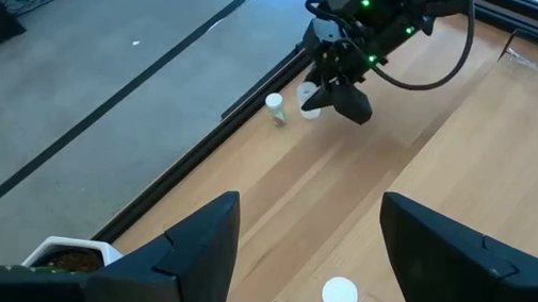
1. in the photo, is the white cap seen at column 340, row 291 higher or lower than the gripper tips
lower
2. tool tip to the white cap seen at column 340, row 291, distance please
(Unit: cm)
17.4
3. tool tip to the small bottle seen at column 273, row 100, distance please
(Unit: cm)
44.8
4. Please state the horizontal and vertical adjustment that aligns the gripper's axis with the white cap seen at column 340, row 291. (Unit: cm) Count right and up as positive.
[3.6, -13.0]
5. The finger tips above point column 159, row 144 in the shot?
no
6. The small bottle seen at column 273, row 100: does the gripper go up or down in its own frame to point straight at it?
down
